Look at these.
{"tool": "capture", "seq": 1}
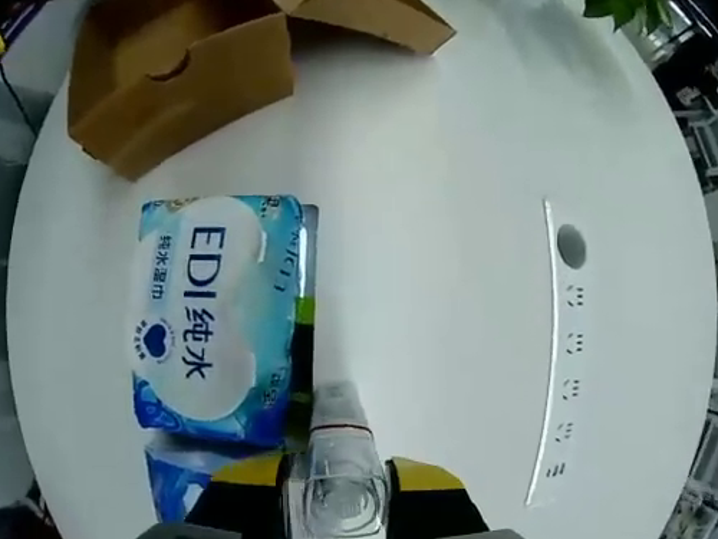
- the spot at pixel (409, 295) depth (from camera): 206 millimeters
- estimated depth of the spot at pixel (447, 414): 198 millimeters
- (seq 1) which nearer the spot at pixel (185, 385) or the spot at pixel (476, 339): the spot at pixel (185, 385)
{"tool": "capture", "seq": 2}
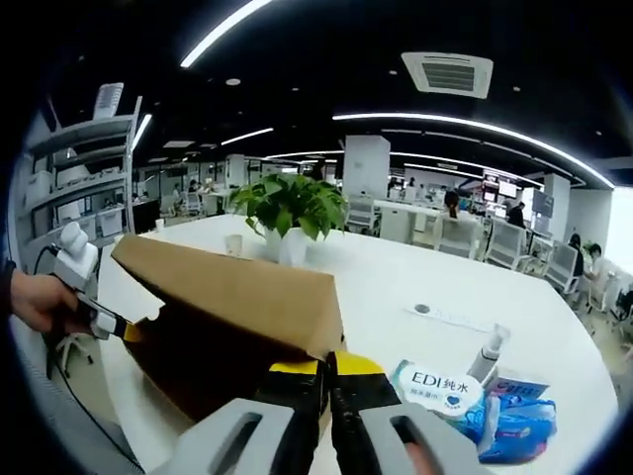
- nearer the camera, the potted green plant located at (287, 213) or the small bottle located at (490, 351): the small bottle
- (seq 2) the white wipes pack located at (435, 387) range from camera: 183 millimeters
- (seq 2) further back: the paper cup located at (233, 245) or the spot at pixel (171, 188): the spot at pixel (171, 188)
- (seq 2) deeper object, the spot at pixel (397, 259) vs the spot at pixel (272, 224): the spot at pixel (397, 259)
